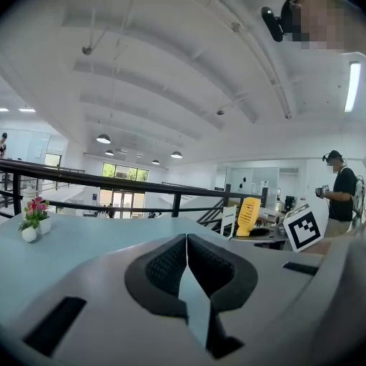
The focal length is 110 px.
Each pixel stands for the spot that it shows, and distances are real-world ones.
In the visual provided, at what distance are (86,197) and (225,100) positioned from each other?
8.691 metres

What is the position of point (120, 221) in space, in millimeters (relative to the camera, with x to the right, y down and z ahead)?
(-412, 261, 644)

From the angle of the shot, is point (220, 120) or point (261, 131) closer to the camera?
point (261, 131)

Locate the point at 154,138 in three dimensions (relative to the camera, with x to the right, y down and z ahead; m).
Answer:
(-1.518, -2.397, 5.451)

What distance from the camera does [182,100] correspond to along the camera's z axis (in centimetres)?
307.7

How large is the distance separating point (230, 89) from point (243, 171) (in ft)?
13.443

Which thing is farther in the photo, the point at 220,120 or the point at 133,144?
the point at 133,144

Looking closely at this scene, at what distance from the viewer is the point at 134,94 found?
110.53 inches

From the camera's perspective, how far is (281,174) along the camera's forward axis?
14.314 feet

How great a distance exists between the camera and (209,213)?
11.569 feet

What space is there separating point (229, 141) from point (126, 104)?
436.1 cm

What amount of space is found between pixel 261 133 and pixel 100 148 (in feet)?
26.337

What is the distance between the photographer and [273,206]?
3916mm

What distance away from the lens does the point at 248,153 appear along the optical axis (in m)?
3.495

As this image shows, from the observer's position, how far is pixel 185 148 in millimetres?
6472

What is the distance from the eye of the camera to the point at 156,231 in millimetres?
614

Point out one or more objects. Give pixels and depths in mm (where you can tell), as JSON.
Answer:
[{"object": "fan", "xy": [248, 215], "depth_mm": 219}, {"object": "person", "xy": [343, 191]}]

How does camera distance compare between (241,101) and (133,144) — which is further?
(133,144)
